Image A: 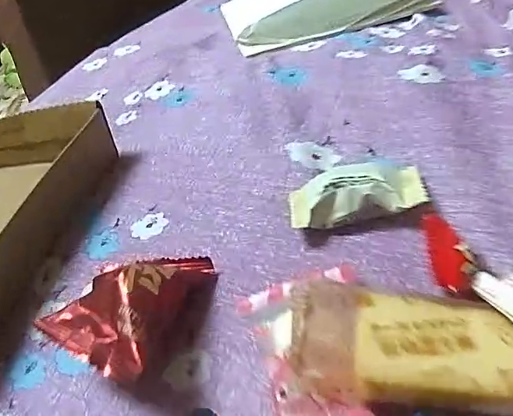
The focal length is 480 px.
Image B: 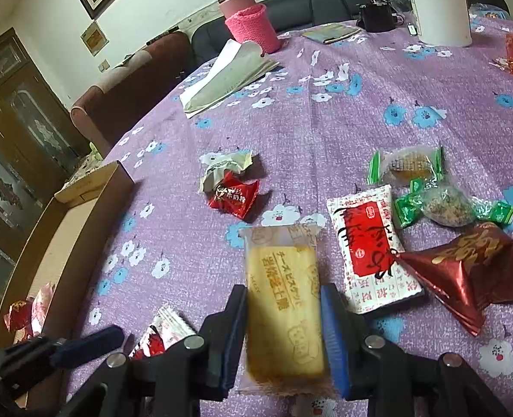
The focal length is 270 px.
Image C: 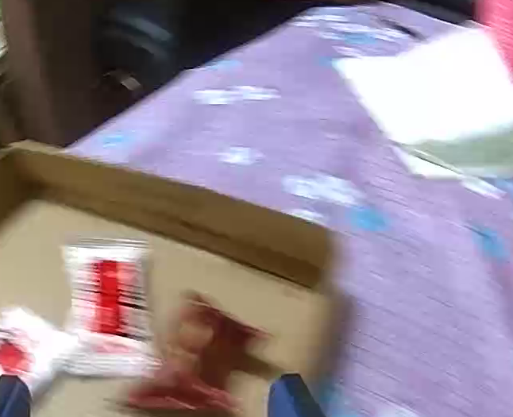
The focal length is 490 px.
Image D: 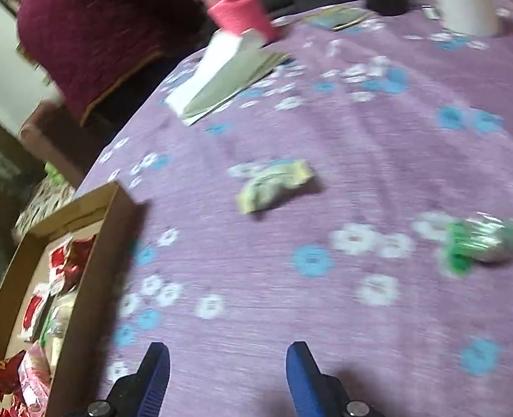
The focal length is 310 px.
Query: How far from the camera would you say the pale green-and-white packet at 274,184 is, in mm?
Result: around 211 mm
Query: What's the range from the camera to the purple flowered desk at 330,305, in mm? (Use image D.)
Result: around 152 mm
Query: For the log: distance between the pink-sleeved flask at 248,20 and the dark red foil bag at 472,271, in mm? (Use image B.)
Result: around 520 mm
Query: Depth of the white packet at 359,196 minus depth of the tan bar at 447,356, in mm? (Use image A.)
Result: around 66 mm
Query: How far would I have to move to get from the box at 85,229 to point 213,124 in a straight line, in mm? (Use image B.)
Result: around 196 mm
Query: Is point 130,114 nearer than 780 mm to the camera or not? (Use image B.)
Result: no
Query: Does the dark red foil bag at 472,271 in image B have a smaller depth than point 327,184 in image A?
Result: yes
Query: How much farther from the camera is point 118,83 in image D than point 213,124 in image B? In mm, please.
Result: 391 mm
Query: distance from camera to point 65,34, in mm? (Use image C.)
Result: around 1216 mm
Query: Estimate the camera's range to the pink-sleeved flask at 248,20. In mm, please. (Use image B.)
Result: around 411 mm
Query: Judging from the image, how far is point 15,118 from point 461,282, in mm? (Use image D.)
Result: around 3605 mm
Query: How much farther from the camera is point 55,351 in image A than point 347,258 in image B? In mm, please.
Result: 69 mm
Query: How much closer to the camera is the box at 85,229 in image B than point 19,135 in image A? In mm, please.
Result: 78 mm
